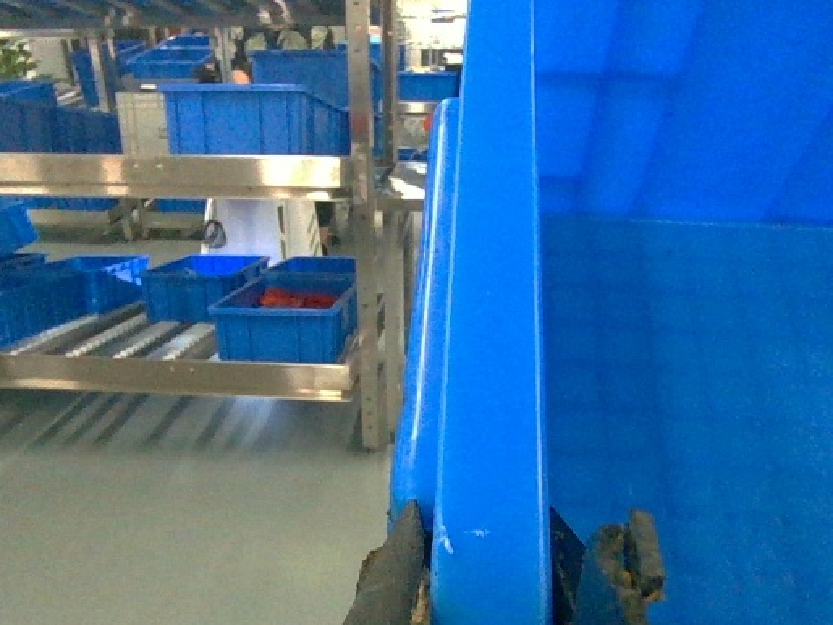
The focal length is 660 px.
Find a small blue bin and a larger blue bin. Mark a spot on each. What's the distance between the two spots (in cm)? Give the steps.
Small blue bin: pixel (254, 332), depth ≈ 176.7 cm
Larger blue bin: pixel (212, 117), depth ≈ 150.6 cm
Gap across the image ≈ 48.2 cm
Depth gap = 176.7 - 150.6 = 26.1 cm
Distance = √(gap across the image² + depth gap²) = √(48.2² + 26.1²) = 54.8 cm
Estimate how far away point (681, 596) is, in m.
0.232
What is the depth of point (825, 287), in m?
0.300
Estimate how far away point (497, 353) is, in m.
0.096
